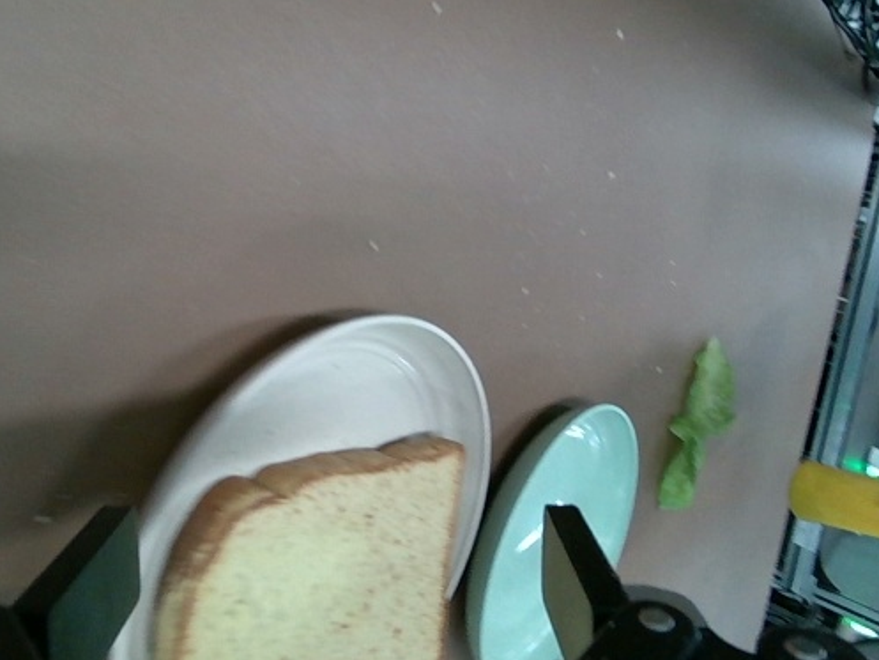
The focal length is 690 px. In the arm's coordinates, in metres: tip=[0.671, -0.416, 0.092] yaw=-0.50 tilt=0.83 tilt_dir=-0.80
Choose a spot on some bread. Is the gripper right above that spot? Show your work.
Bread: at (329, 574)
Going straight down, the gripper lands at: (146, 389)
Error right in the image ≈ 0.055 m
Error up in the image ≈ -0.097 m
Image right, in the arm's axes = (cos(yaw), sin(yaw)) = (cos(-0.50), sin(-0.50)) = (0.878, -0.479)
Image up, in the arm's axes = (-sin(yaw), cos(yaw)) = (0.479, 0.878)
Move = error right · image right + error up · image up = 0.055 · (0.878, -0.479) + (-0.097) · (0.479, 0.878) = (0.002, -0.112) m
New position = tip + move = (0.671, -0.416) + (0.002, -0.112) = (0.673, -0.528) m
Length of the move = √(0.002² + (-0.112)²) = 0.112 m
Lined up (within 0.02 m)? 0.112 ≥ 0.02, so no
